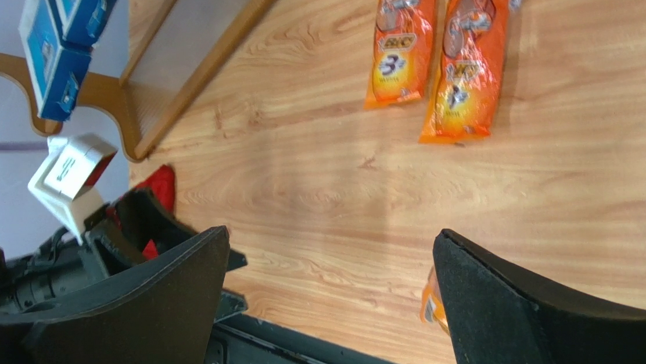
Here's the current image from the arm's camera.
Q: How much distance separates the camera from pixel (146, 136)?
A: From the viewpoint of this photo, pixel (146, 136) is 68.0 centimeters away.
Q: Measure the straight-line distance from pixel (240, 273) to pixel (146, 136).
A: In the real scene, pixel (240, 273) and pixel (146, 136) are separated by 32.3 centimeters, point to point.
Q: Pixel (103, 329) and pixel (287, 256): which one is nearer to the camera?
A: Of the two, pixel (103, 329) and pixel (287, 256), the one nearest the camera is pixel (103, 329).
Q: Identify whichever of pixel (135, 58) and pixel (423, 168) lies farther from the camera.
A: Of pixel (135, 58) and pixel (423, 168), the camera is farther from pixel (135, 58).
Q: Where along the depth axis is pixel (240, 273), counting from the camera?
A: Pixel (240, 273) appears at a camera distance of 53.9 centimeters.
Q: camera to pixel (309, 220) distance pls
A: In this image, the depth of pixel (309, 220) is roughly 45.1 centimeters.
